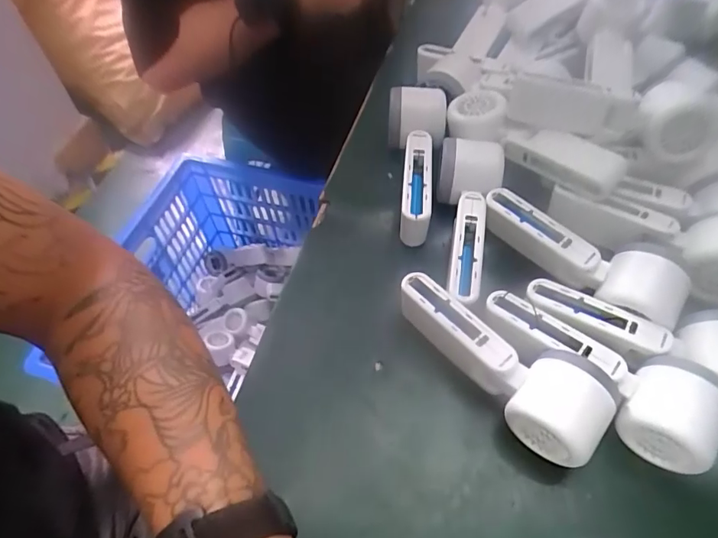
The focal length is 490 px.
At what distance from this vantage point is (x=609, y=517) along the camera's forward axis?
0.960 ft

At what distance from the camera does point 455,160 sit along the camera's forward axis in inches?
16.35

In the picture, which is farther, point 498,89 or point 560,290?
point 498,89

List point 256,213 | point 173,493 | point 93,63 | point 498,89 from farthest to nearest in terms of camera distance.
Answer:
point 93,63 → point 256,213 → point 498,89 → point 173,493

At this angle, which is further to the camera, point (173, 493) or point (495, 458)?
point (495, 458)

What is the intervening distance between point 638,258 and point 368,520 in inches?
10.23

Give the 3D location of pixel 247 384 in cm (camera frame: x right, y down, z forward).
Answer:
(-7.9, 8.3, 36.1)

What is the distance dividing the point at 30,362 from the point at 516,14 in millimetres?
767

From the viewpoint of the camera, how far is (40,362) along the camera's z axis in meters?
0.722

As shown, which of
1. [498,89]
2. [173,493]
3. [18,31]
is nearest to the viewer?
[173,493]

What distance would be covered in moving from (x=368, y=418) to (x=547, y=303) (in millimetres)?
154

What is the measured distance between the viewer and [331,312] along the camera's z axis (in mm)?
388

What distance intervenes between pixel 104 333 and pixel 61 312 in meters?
0.030

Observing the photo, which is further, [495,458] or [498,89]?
[498,89]

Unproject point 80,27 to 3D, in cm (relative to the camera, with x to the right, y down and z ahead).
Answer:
(-69.6, -61.0, 130.3)

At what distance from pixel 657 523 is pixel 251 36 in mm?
583

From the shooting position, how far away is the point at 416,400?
350mm

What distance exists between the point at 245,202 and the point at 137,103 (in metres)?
0.582

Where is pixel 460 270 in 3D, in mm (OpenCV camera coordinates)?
(77, 1, 367)

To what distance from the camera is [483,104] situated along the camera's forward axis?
0.432 m

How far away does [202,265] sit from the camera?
40.50 inches

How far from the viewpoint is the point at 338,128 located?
0.753 m

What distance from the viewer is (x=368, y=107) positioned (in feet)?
1.623
